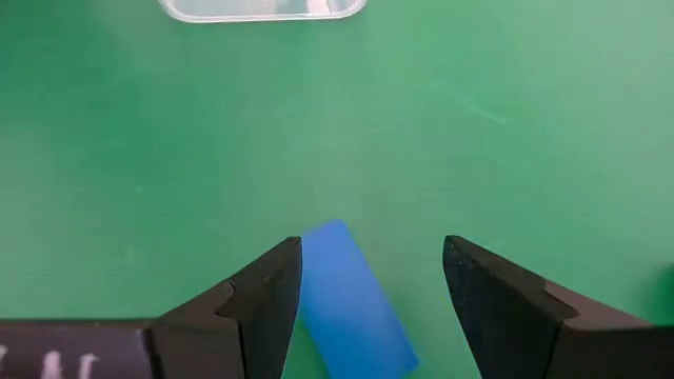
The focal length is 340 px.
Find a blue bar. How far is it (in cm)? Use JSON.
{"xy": [353, 301], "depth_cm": 12.4}
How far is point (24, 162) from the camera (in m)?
0.154
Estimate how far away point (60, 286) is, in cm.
13.3
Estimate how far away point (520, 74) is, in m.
0.198
